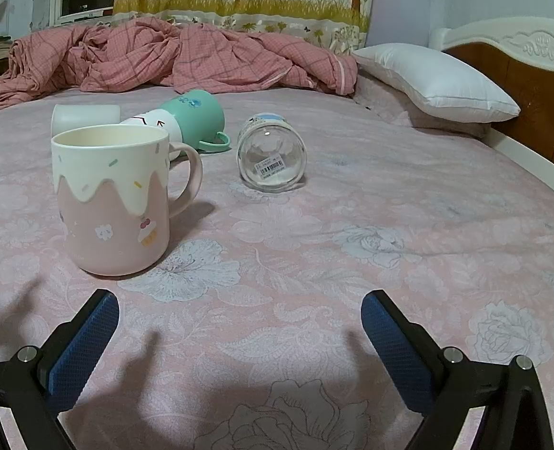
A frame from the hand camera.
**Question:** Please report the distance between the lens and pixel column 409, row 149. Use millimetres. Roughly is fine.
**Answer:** about 579 mm

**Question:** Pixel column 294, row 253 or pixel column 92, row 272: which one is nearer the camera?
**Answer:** pixel column 92, row 272

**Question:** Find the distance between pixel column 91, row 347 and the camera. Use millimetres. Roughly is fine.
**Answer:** about 76 mm

